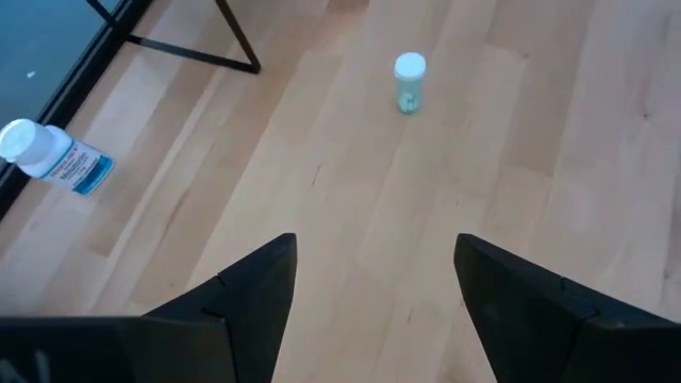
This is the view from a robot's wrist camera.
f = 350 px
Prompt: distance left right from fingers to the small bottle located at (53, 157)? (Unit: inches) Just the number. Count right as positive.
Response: -11.2

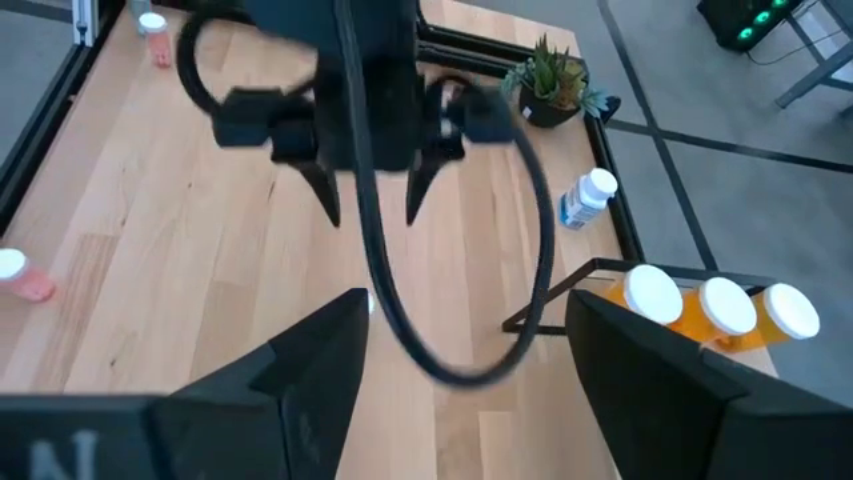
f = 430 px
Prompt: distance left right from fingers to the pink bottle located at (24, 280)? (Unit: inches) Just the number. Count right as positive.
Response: -13.7

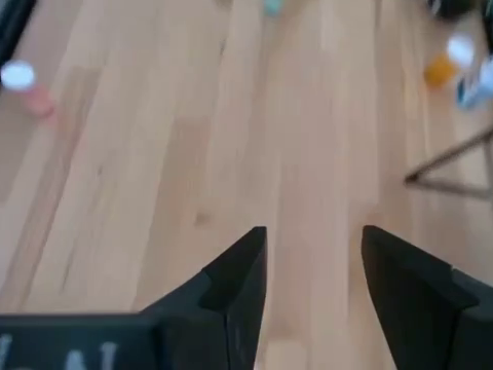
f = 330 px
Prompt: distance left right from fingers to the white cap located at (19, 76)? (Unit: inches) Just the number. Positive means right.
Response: -10.6

